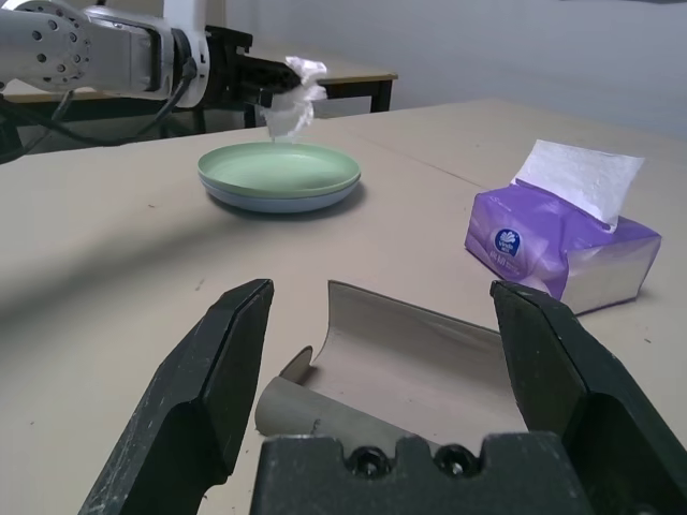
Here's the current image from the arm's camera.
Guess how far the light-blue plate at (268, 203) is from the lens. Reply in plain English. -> 16.7 in, roughly.
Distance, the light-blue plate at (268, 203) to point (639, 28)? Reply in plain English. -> approx 50.9 in
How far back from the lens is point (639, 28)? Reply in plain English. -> Point (639, 28) sits about 45.6 in away.
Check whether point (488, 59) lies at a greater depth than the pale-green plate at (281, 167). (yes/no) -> yes
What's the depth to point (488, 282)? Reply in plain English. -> 14.1 in or so.
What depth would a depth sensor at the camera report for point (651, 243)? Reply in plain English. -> Approximately 12.7 in.
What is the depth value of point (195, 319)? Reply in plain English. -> Somewhere near 11.5 in.
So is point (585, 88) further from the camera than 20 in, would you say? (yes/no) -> yes
